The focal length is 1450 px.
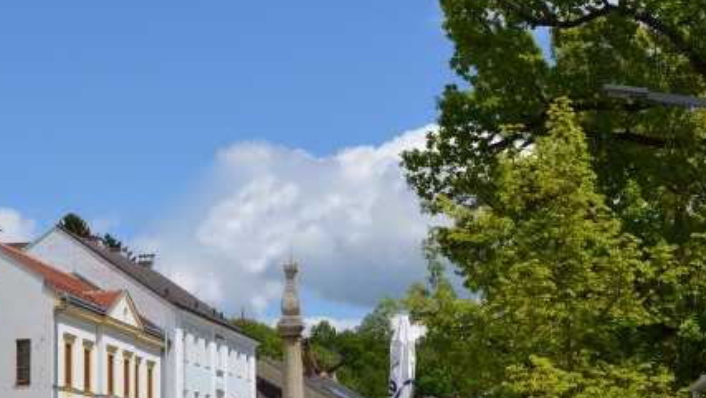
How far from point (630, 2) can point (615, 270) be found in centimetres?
559

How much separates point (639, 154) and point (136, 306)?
1789 inches

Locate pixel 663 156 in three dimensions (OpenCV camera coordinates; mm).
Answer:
(6207, -861, 28803)

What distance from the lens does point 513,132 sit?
1121 inches

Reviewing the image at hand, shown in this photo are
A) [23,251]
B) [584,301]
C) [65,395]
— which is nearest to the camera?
[584,301]

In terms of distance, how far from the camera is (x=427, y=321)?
29.1m

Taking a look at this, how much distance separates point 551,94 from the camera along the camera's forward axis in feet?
95.7

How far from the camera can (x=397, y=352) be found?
33119 millimetres

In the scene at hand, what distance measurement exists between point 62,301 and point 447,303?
31241 mm

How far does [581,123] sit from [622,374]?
6.12 meters

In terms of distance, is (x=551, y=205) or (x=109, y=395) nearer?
(x=551, y=205)

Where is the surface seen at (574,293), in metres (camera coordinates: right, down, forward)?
(3.91, 1.66, 25.46)

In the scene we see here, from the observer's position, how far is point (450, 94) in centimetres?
3022

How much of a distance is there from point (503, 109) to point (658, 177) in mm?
3418

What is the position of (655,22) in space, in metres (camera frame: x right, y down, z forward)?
(5.84, -3.41, 27.89)

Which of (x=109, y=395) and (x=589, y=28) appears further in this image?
(x=109, y=395)

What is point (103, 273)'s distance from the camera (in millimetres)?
69746

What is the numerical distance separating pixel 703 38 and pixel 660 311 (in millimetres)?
5133

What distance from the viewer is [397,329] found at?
32510 mm

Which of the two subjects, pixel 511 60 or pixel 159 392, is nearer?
pixel 511 60

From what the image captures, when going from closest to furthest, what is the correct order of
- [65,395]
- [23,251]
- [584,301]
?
[584,301], [65,395], [23,251]

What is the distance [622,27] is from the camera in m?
28.0

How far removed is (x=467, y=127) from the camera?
3025 cm
